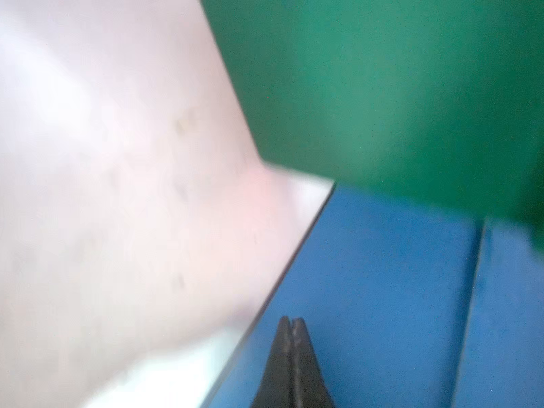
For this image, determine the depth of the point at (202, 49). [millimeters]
62 mm
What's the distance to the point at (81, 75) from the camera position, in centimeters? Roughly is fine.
5 cm
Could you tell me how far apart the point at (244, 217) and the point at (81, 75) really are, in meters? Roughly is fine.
0.06 m
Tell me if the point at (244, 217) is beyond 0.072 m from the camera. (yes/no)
Yes
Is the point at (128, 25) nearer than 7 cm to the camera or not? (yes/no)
Yes
